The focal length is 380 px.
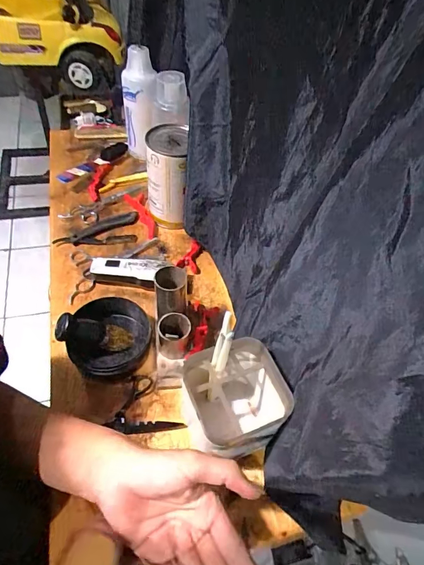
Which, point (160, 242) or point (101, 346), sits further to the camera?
point (160, 242)

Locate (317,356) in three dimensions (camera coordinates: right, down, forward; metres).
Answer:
(0.091, 0.064, 0.328)

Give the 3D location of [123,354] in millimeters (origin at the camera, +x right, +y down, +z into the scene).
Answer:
(-112, 91, 476)

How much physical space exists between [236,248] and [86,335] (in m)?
0.214

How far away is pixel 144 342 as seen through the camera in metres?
0.492

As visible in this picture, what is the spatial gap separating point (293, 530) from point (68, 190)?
0.605m

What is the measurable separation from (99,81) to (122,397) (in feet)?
5.048

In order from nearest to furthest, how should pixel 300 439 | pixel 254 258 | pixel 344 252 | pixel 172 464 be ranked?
pixel 344 252 → pixel 172 464 → pixel 300 439 → pixel 254 258

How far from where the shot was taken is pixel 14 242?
180.9 centimetres

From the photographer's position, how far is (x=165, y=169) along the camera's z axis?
54.3 centimetres

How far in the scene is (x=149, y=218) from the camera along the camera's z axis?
618 millimetres

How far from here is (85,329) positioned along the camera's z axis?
44.2 centimetres

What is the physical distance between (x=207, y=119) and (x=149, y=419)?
378 mm

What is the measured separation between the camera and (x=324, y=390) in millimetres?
311

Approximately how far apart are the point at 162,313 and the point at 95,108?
1244mm

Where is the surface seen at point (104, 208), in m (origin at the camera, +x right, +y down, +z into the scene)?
(-0.186, -0.128, 0.650)

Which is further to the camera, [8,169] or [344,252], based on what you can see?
[8,169]

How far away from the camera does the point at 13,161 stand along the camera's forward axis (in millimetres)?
2158

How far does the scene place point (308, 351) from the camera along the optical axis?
0.340m

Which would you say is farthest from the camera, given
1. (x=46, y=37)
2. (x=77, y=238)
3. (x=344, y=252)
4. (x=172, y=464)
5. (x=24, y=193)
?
(x=24, y=193)

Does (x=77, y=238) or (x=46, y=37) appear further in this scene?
(x=46, y=37)

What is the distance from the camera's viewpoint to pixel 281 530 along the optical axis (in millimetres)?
374

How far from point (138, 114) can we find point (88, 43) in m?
1.040
